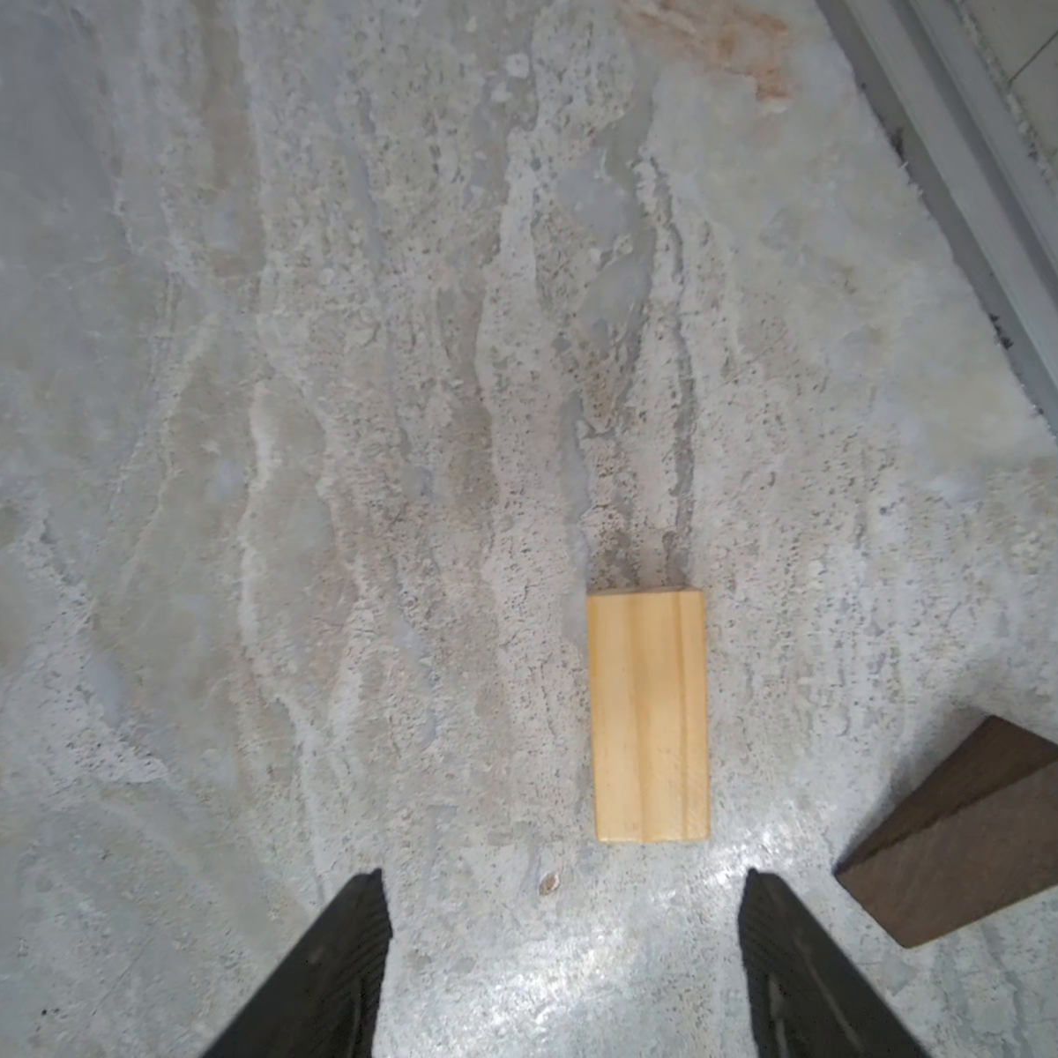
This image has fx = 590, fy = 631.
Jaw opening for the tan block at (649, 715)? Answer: Somewhere near 3.0 cm.
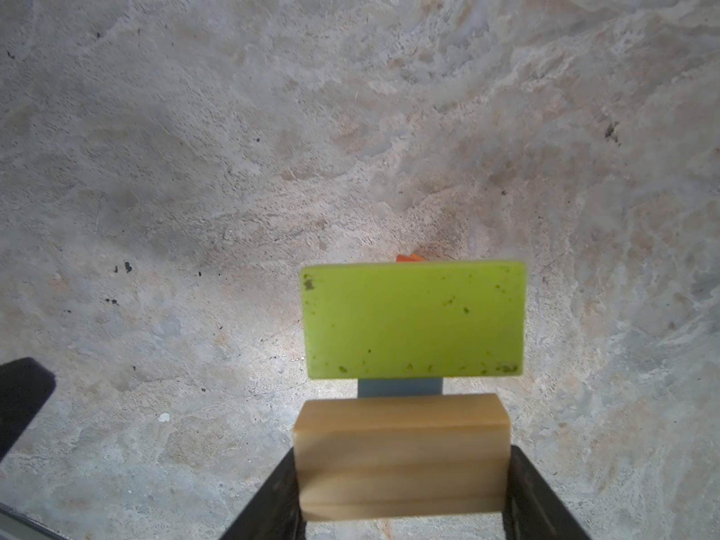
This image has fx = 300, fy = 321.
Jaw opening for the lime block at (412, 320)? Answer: Somewhere near 2.9 cm.
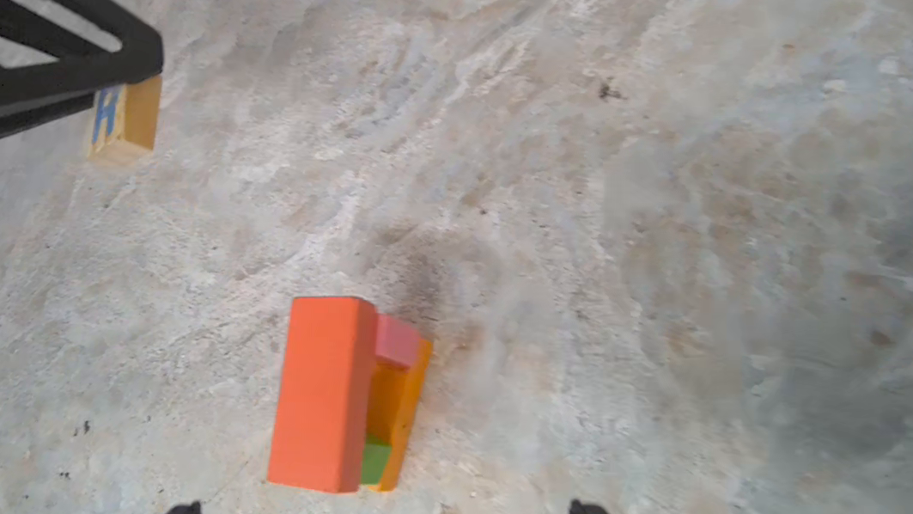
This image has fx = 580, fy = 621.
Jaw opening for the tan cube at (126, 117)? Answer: Somewhere near 2.4 cm.
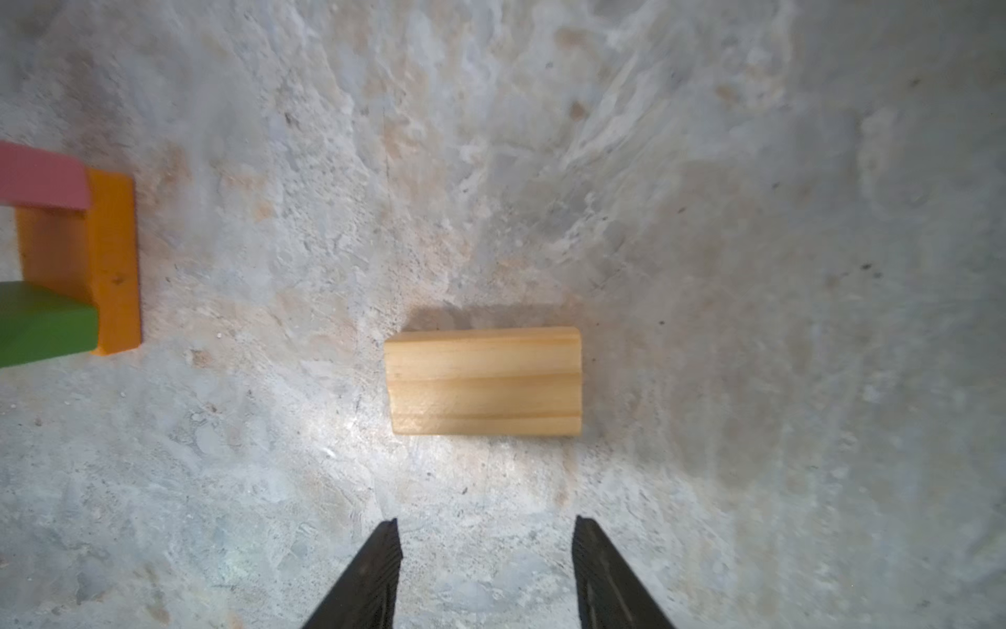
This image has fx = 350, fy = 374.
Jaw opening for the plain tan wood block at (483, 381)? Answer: Somewhere near 3.1 cm.
